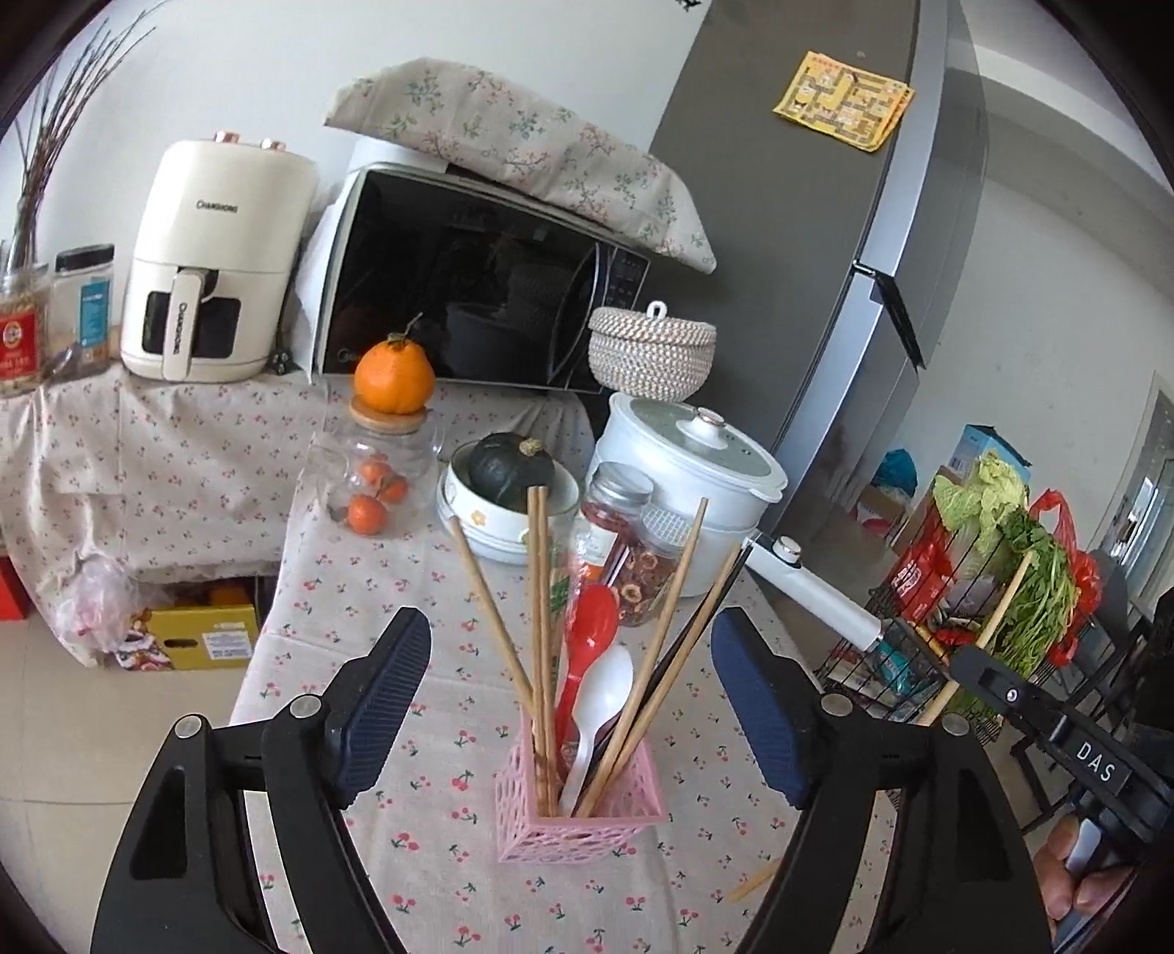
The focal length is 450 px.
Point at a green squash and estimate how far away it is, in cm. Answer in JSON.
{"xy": [507, 461], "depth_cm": 47.3}
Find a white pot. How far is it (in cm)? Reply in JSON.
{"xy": [687, 448], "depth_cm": 46.6}
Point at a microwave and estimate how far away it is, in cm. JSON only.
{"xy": [495, 279], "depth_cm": 52.5}
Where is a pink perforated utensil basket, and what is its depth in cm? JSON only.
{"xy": [633, 803], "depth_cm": 21.8}
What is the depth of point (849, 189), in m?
0.520
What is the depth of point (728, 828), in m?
0.280
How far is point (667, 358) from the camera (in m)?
0.512
